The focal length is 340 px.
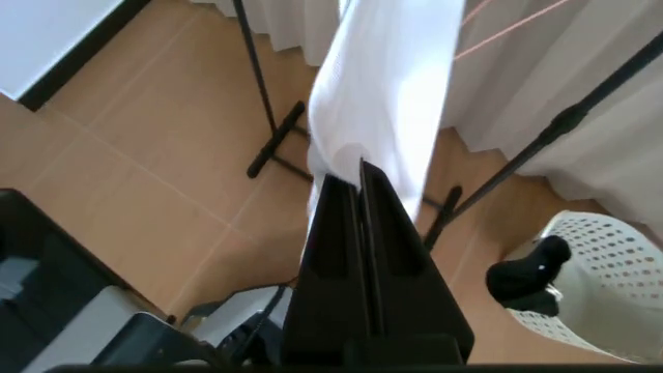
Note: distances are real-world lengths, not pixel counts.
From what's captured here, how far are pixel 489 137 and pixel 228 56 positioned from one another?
1265 mm

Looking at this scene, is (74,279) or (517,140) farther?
(517,140)

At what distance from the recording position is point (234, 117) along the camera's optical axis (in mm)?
1538

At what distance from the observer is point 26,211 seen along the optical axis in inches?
16.87

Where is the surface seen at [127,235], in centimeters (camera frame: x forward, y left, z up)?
(134.4, 81.3, -19.3)

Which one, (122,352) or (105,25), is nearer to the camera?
(122,352)

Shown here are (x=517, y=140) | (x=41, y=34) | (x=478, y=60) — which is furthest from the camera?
(x=41, y=34)

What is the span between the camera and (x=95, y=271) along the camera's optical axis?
408 mm

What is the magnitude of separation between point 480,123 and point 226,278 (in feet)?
3.68

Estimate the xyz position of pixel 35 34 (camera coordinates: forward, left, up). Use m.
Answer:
(1.458, 1.293, 0.674)

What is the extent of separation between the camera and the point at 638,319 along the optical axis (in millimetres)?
986

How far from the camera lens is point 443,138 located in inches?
57.62

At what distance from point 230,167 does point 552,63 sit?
3.923ft

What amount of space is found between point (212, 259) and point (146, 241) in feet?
0.93

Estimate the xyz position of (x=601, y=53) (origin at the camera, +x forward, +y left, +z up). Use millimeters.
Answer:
(860, -705, 349)

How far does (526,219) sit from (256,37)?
4.915 ft

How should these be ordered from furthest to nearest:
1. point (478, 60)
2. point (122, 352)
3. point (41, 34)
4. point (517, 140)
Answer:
point (41, 34)
point (517, 140)
point (478, 60)
point (122, 352)

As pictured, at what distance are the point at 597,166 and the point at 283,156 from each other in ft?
3.78

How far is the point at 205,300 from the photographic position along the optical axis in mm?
1252

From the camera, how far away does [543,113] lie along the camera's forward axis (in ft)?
3.63

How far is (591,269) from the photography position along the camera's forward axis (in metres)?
1.17

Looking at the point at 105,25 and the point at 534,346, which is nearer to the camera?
the point at 534,346

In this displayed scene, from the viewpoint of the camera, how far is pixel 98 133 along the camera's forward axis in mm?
1515
